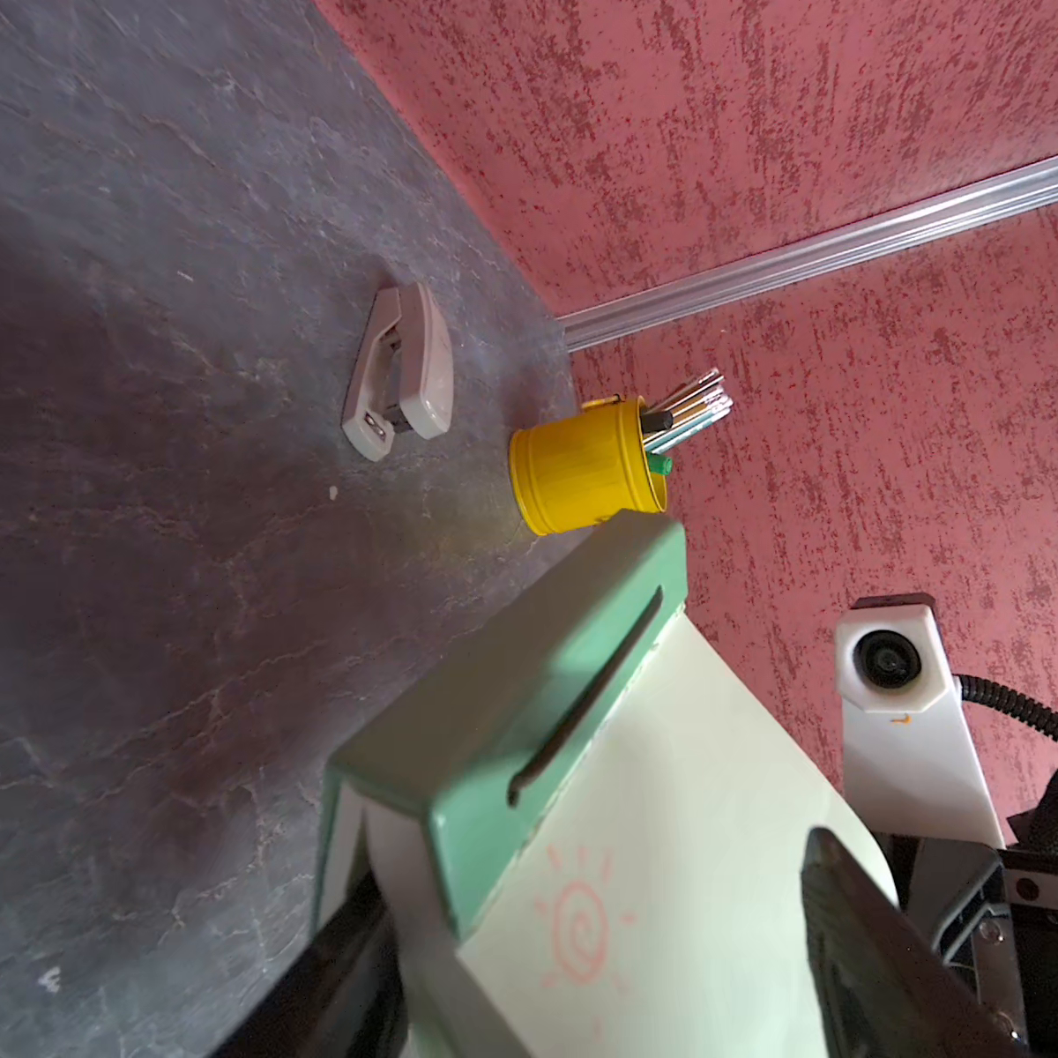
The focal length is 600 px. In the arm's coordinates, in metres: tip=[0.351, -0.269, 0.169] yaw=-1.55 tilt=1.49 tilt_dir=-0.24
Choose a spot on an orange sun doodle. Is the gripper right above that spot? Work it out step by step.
Orange sun doodle: pixel (579, 935)
Spot straight below the gripper: (601, 863)
Gap right in the image: about -0.002 m
Gap up in the image: about -0.010 m
Image right, in the arm's axes = (cos(yaw), sin(yaw)) = (cos(-1.55), sin(-1.55)) = (0.021, -1.000)
Image up, in the arm's axes = (-sin(yaw), cos(yaw)) = (1.000, 0.021)
Move = gap right * image right + gap up * image up = -0.002 * (0.021, -1.000) + (-0.010) * (1.000, 0.021) = (-0.010, 0.002) m
Target = tip + move = (0.351, -0.269) + (-0.010, 0.002) = (0.341, -0.267) m
Length of the move = sqrt((-0.010)^2 + 0.002^2) = 0.010 m
Lined up (within 0.02 m)? 0.010 < 0.02, so yes
